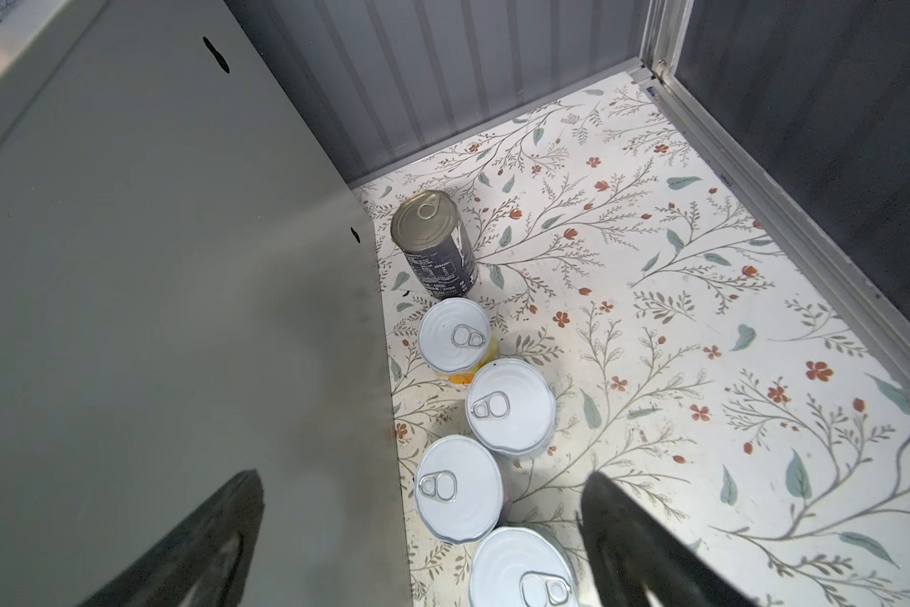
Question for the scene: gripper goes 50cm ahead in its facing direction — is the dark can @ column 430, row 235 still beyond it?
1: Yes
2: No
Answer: 2
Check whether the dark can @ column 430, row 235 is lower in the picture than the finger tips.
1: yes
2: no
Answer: 2
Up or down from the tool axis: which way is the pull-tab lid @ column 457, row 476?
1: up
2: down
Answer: 2
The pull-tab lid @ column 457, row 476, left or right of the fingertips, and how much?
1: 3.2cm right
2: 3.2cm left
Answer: 1
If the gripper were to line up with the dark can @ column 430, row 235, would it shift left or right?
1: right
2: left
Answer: 1
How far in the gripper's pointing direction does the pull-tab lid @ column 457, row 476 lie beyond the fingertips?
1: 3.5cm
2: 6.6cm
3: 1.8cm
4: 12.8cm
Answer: 4
